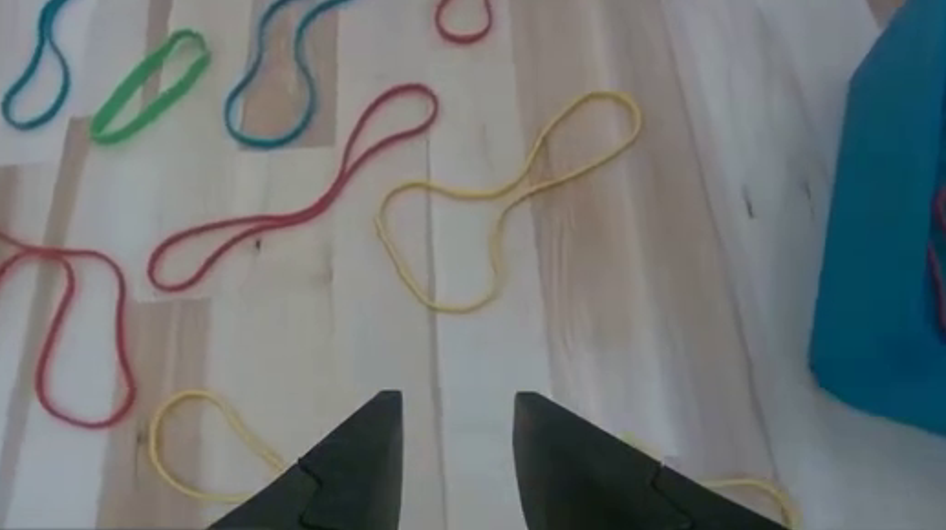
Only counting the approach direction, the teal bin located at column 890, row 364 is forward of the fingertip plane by 7.4 cm.
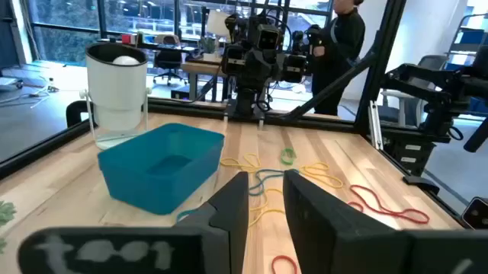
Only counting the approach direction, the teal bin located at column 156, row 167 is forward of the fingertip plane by 31.5 cm.
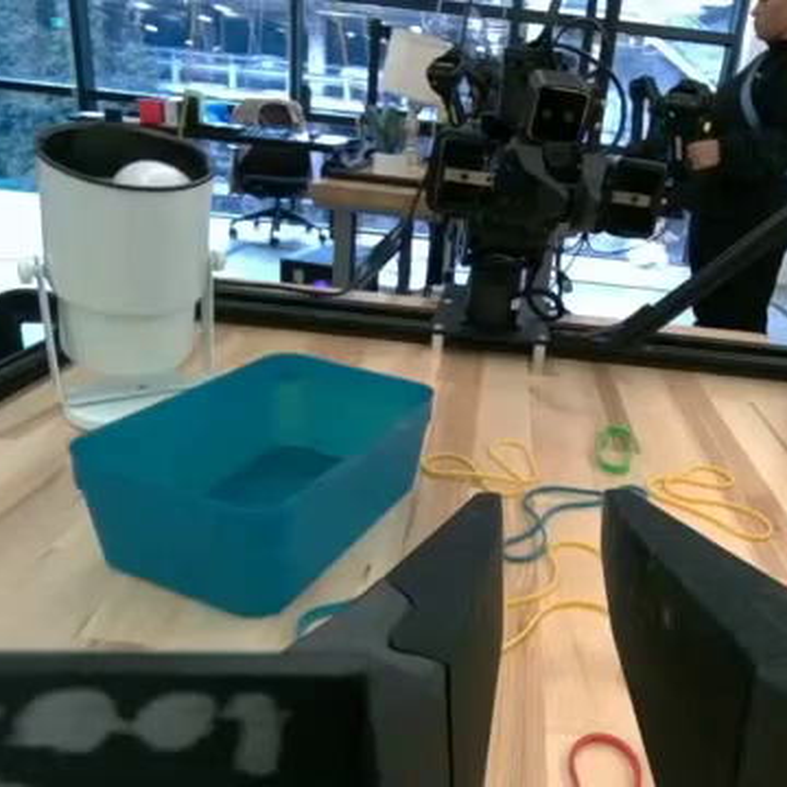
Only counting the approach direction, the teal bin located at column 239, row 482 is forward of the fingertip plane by 31.4 cm.
